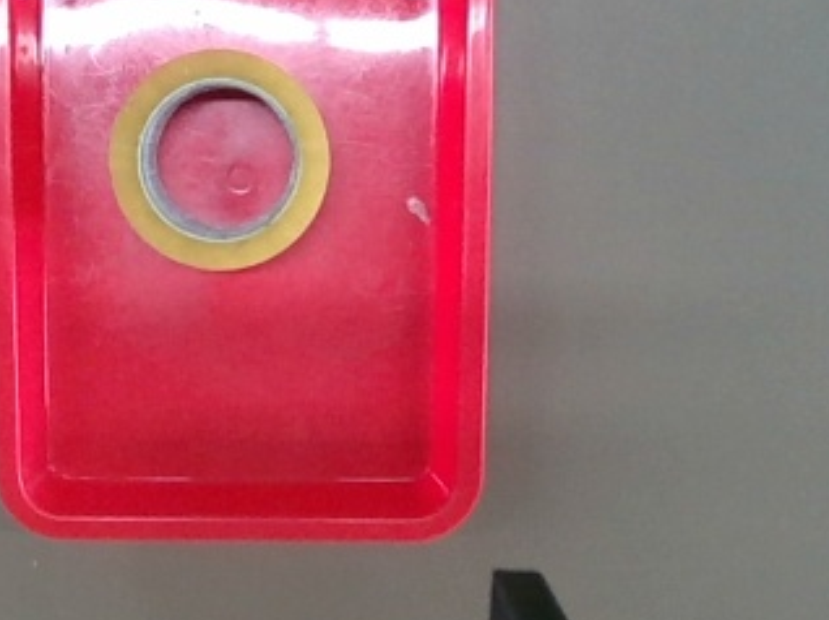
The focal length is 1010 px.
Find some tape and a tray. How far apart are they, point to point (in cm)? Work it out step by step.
Tape: pixel (178, 235), depth ≈ 51.6 cm
Tray: pixel (238, 105), depth ≈ 55.7 cm
Offset across the image ≈ 7.7 cm
Depth offset = 55.7 − 51.6 = 4.1 cm
Total distance = √(offset across the image² + depth offset²) = √(7.7² + 4.1²) = 8.7 cm
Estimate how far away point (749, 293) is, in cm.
56.4
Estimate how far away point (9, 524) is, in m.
0.581
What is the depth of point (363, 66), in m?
0.554
